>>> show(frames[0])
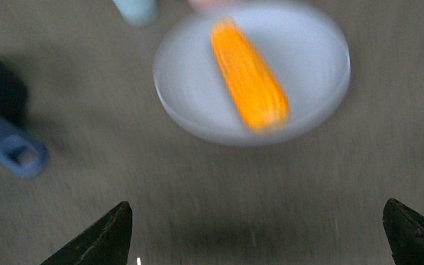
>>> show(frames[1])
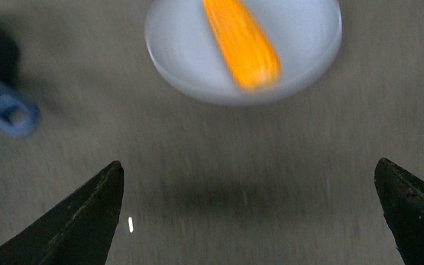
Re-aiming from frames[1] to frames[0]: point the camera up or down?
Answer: up
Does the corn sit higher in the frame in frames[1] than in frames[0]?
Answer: yes
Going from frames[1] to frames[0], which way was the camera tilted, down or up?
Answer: up
